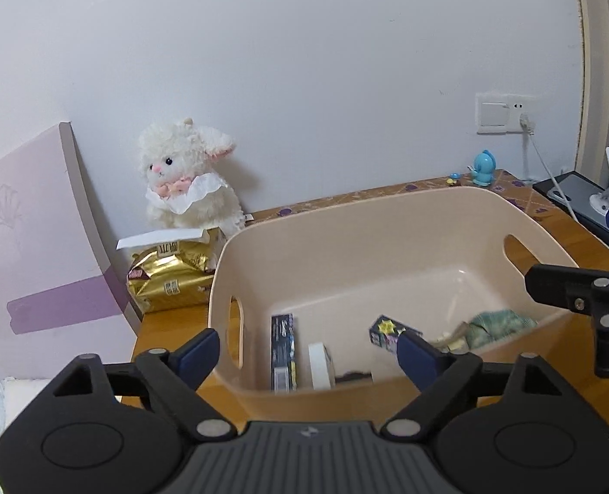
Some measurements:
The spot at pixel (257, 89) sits 49.9 cm from the camera.
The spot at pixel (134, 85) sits 45.3 cm from the camera.
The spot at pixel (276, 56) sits 47.3 cm from the camera.
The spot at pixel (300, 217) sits 33.2 cm from the camera.
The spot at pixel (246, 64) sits 47.2 cm from the camera.
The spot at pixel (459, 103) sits 55.2 cm from the camera.
